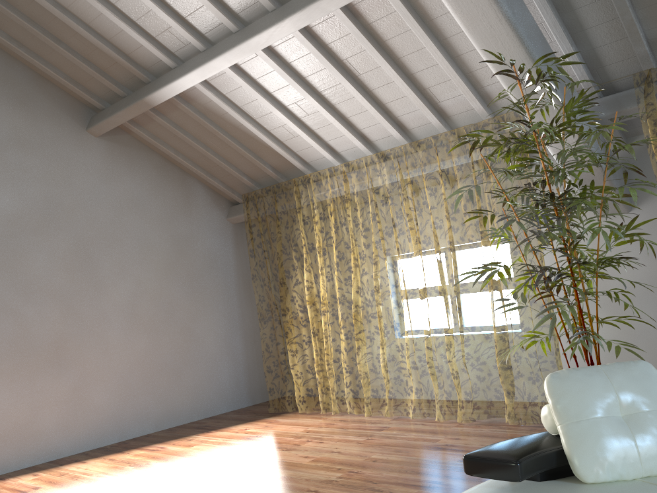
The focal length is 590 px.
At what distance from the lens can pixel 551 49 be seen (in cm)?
401

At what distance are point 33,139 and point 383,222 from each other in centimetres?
1008

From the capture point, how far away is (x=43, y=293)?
5.62 meters

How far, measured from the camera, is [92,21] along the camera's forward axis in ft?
16.6

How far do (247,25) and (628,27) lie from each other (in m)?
2.83

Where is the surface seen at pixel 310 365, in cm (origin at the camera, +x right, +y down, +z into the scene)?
(-50, 336, 1651)

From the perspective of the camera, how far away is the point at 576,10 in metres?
4.04

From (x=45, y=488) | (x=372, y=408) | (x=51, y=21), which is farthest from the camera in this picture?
(x=372, y=408)

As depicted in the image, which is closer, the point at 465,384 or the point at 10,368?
the point at 10,368

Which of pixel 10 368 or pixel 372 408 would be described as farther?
pixel 372 408

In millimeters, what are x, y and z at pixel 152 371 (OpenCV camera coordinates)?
(-1910, 1353, 6373)

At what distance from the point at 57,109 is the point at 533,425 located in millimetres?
5407

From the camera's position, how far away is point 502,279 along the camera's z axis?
381 centimetres

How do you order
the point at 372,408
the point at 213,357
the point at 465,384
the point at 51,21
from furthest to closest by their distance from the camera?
1. the point at 372,408
2. the point at 465,384
3. the point at 213,357
4. the point at 51,21

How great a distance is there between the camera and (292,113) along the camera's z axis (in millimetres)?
5677

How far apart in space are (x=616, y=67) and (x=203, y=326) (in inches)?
198

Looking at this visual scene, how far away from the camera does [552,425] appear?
7.89 ft

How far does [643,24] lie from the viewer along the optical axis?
4.04m

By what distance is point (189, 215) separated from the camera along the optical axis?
7.05 m

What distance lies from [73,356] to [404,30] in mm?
4305

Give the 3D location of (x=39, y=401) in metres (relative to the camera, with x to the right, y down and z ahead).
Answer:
(-2.68, 1.44, 5.45)

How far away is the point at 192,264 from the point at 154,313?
77cm

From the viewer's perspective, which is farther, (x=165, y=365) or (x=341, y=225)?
(x=341, y=225)
